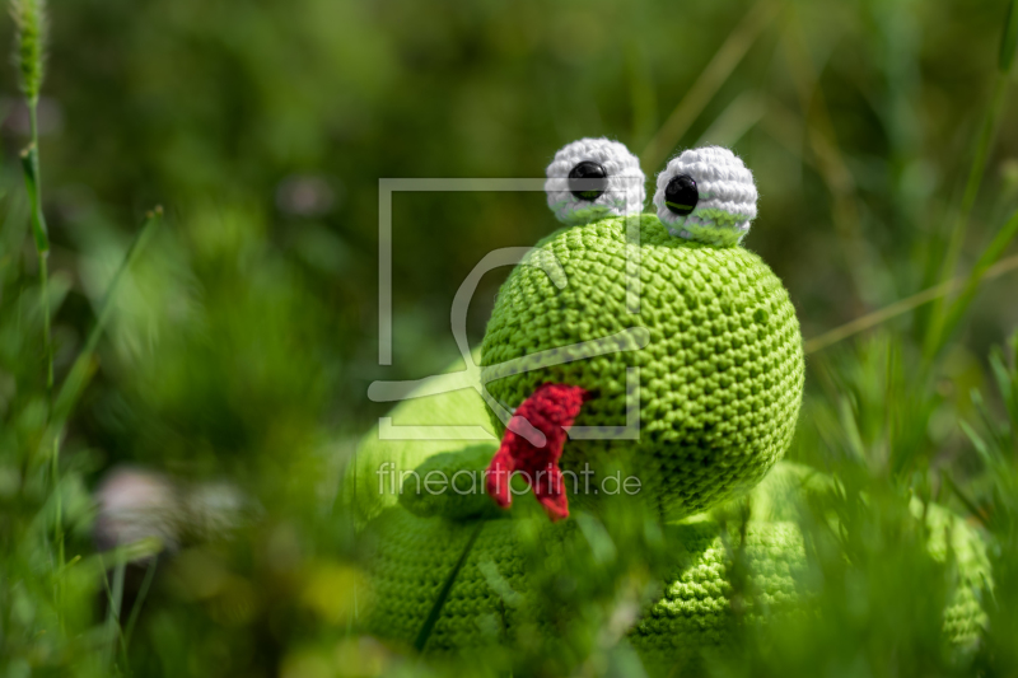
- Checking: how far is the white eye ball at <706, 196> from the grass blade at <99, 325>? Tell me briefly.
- Estimated: 177 millimetres.
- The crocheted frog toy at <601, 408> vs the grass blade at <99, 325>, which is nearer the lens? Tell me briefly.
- The closer one is the crocheted frog toy.
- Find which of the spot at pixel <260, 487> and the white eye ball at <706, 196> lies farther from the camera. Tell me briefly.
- The spot at pixel <260, 487> sits farther back.
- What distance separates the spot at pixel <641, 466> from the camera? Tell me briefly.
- 258 millimetres.
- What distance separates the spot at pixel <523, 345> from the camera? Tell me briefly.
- About 265 millimetres.
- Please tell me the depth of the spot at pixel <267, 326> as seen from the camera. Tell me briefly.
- I'd estimate 318 millimetres.
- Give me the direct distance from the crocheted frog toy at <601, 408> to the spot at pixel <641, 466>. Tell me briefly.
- Roughly 18 millimetres.
